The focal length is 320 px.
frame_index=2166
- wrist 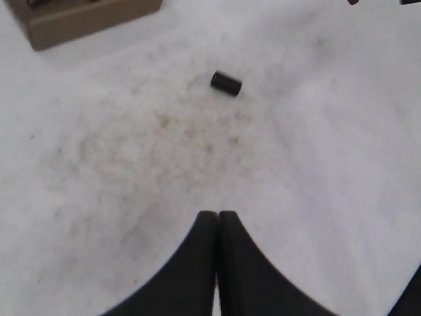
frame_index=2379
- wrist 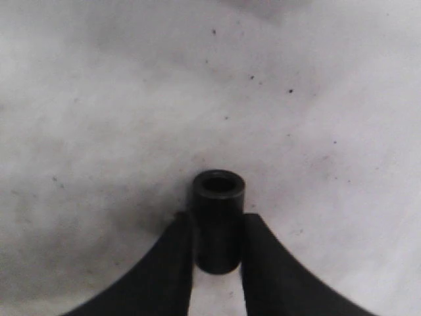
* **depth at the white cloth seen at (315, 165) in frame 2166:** 38.9cm
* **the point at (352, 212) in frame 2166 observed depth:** 38.0cm
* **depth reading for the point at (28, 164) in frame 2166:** 28.8cm
